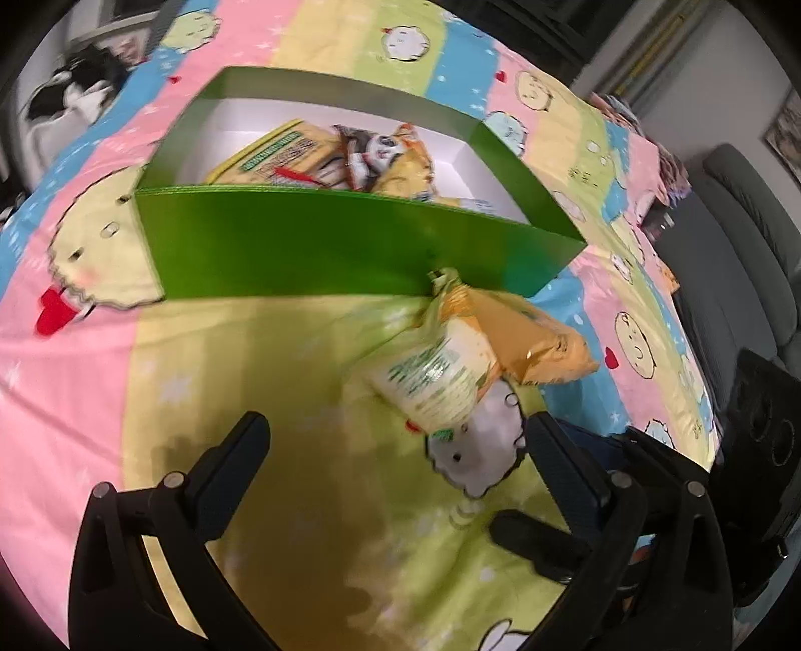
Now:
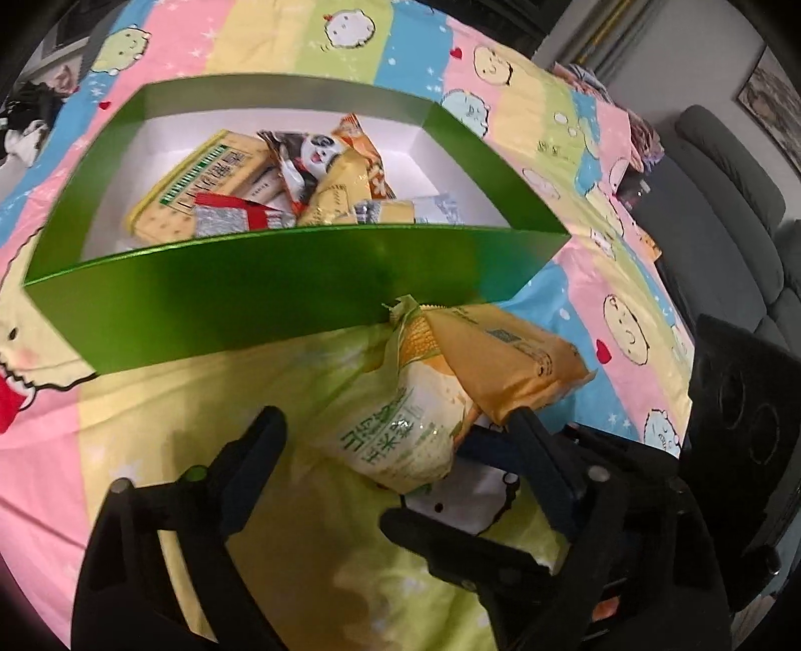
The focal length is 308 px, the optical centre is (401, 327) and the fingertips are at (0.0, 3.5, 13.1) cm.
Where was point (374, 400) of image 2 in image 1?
[416, 346]
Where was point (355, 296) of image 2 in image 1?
[404, 268]
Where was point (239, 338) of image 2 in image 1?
[304, 286]
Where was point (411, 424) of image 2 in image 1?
[447, 365]
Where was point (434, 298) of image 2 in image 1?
[469, 279]
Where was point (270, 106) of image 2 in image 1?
[335, 105]
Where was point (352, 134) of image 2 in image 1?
[410, 139]
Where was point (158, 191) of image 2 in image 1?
[237, 160]
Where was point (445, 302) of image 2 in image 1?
[478, 285]
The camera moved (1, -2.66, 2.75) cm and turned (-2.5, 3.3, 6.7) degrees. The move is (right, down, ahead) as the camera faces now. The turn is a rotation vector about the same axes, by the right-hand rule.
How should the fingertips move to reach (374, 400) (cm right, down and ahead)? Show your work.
Same point in image 1: (416, 346)
Lens distortion: small
Without the rotation = (416, 346) rotated by (2.5, -3.3, -6.7) degrees = (400, 332)
Disparity in y = 332 - 400 = -68 px
Pixels from centre = 332 - 327 = 5 px
Depth = (focal length * move down - pixels from centre * move ahead) / disparity = (308 * (-2.66) - 5 * 2.75) / (-68) = (-819.28 - 13.75) / (-68) = -833.03 / (-68) = 12.3 cm
Right of the camera = (x - centre x) * depth / focal length = (374 - 401) * 12.3 / 308 = -1.1 cm
Down from the camera = (y - centre y) * depth / focal length = (400 - 327) * 12.3 / 308 = 2.9 cm
Offset = (right, down, depth) - fingertips = (-1.1, 2.9, 12.3) - (0.0, 3.5, 13.1) = (-1.1, -0.6, -0.8) cm
Is that point where the fingertips would close? yes
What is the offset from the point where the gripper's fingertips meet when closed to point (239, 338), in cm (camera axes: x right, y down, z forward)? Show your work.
Same point in image 1: (304, 286)
Lens distortion: large, but it has little effect on this depth
Without the rotation = (304, 286) rotated by (2.5, -3.3, -6.7) degrees = (278, 284)
Disparity in y = 284 - 338 = -54 px
Pixels from centre = 284 - 327 = -43 px
Depth = (focal length * move down - pixels from centre * move ahead) / disparity = (308 * (-2.66) - (-43) * 2.75) / (-54) = (-819.28 - (-118.25)) / (-54) = -701.03 / (-54) = 13.0 cm
Right of the camera: about -7.6 cm
Down from the camera: about 0.5 cm
Offset = (right, down, depth) - fingertips = (-7.6, 0.5, 13.0) - (0.0, 3.5, 13.1) = (-7.6, -3.0, -0.1) cm
Is that point where the fingertips would close? no
